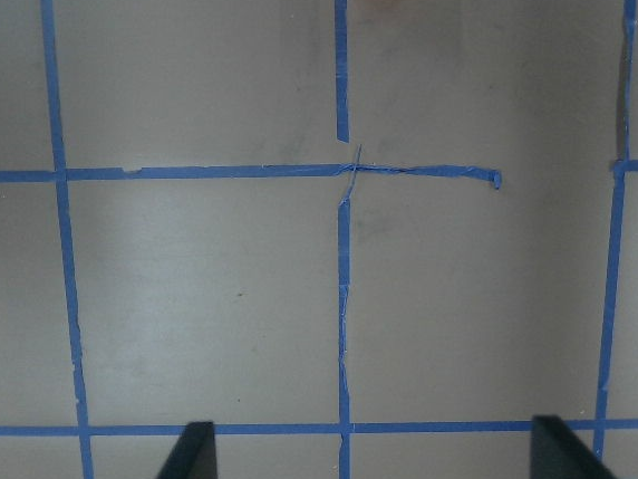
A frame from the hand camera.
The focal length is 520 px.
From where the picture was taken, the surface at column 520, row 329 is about 46.1 cm away.
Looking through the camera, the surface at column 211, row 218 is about 45.3 cm away.
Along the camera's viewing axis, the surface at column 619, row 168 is 43.7 cm out.
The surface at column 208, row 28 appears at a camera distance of 43.0 cm.
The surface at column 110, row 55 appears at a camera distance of 43.5 cm.
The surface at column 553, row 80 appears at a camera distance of 42.8 cm.
